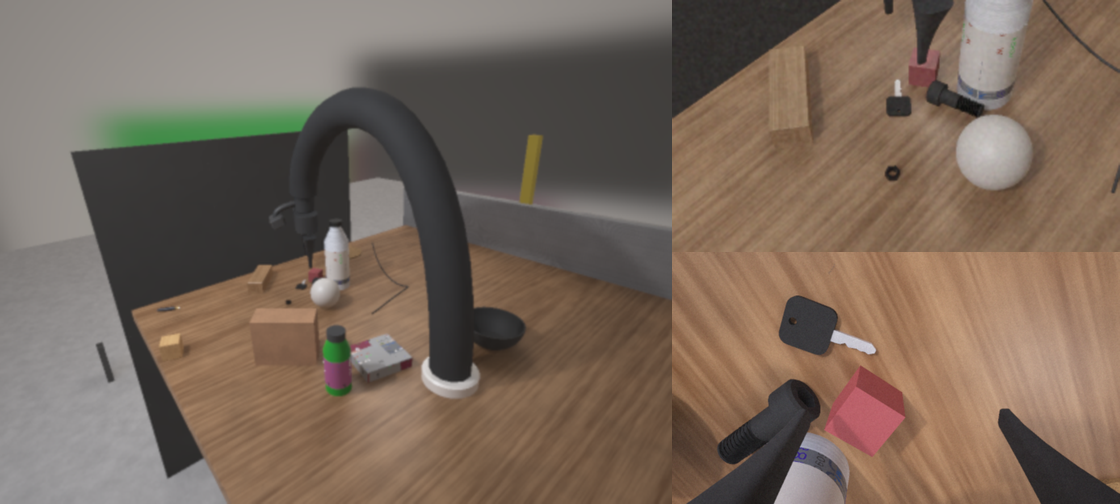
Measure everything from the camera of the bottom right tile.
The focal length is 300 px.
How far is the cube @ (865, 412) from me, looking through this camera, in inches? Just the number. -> 5.7
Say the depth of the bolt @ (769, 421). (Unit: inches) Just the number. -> 6.1
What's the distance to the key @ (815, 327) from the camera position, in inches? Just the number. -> 6.1
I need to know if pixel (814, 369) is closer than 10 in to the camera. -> Yes.
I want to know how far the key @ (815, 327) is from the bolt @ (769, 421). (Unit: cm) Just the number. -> 5.3
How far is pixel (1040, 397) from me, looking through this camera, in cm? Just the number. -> 17.9
